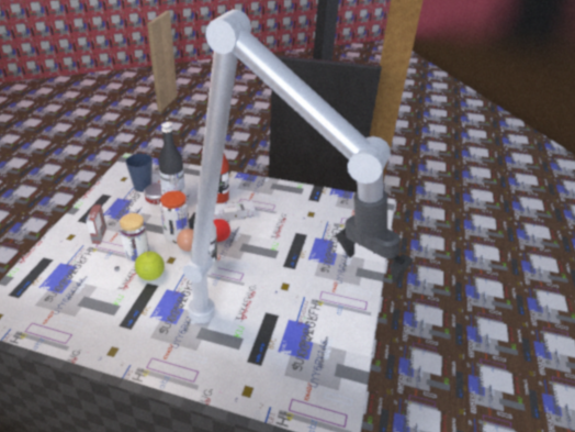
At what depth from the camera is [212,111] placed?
865mm

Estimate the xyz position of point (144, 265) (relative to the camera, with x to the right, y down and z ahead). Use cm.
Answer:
(-38.3, 13.2, 128.8)

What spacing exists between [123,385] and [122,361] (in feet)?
0.812

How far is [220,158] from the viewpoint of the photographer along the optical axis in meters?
0.936

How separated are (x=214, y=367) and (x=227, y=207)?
0.579 m

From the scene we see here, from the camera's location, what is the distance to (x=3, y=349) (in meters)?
0.931

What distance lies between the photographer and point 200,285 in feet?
3.816

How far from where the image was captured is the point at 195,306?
1211 millimetres

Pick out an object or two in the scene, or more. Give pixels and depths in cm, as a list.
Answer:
- box (235, 211): 155.1 cm
- jar (173, 213): 140.0 cm
- bottle (170, 163): 146.7 cm
- cup (142, 173): 161.3 cm

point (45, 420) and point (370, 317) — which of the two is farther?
point (370, 317)

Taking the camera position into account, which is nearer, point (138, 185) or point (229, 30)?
point (229, 30)

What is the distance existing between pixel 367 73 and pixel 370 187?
5.680ft

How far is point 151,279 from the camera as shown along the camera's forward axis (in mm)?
1311

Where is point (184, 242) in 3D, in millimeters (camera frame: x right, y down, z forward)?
(-295, 76, 1399)

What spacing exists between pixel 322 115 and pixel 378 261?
76.5 centimetres

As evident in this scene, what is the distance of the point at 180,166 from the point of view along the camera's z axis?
1495mm

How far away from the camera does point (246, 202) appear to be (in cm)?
158.9

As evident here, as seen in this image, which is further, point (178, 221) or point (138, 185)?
point (138, 185)
